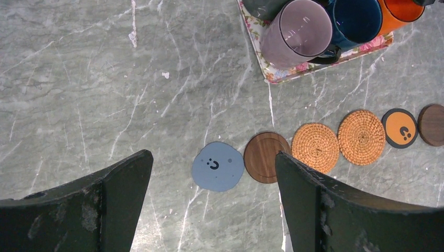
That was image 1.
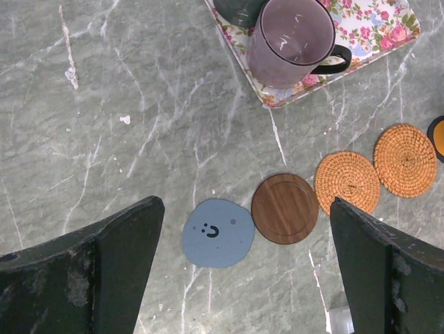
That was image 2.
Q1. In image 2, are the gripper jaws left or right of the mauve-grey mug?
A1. left

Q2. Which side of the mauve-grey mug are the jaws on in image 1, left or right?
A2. left

